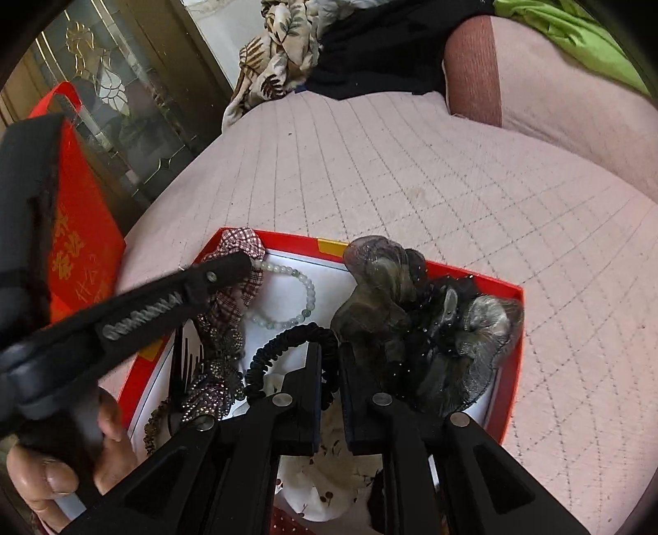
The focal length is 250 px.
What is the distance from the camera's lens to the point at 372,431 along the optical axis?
6.6cm

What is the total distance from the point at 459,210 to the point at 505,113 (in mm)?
270

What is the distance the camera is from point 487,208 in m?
0.190

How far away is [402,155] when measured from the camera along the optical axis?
10.42 inches

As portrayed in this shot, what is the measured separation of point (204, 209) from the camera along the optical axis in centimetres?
33.5

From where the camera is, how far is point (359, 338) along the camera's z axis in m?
0.118

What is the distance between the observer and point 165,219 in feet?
1.238

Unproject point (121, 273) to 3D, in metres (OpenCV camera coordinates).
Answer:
(-0.358, -0.019, 0.338)

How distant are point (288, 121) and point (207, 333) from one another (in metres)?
0.431

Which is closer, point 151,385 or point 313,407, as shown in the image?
point 313,407

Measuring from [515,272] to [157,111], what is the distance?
3.544ft

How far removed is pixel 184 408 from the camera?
0.128 meters

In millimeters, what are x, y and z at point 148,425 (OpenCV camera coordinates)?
(-153, 123, 153)

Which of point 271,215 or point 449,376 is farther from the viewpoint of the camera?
point 271,215

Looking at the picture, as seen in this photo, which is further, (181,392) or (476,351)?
(181,392)

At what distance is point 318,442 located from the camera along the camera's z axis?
0.220 ft

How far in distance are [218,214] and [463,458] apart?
0.349 metres
